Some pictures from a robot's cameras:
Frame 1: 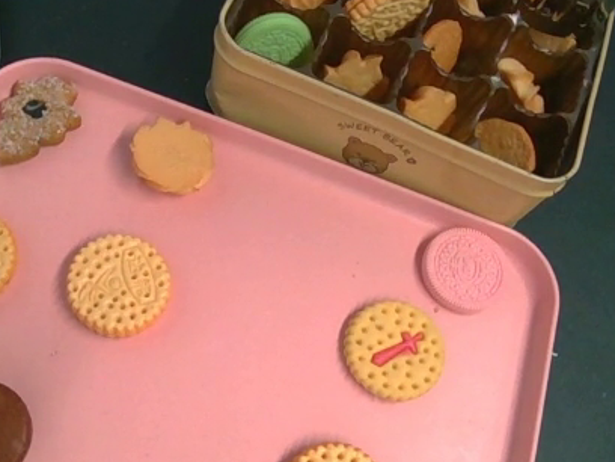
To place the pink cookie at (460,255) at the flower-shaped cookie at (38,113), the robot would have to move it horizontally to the left in the image.
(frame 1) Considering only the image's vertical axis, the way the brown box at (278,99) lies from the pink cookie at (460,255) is up.
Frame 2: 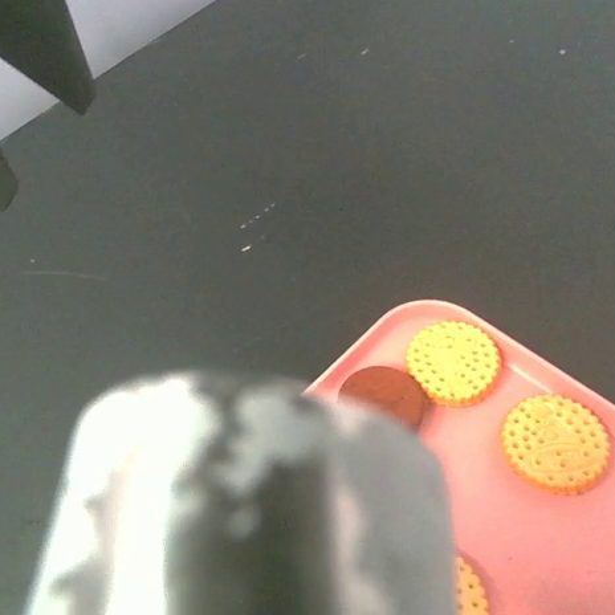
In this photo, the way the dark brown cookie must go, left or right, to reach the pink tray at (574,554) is right.
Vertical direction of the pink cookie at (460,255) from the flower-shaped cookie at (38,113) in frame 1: down
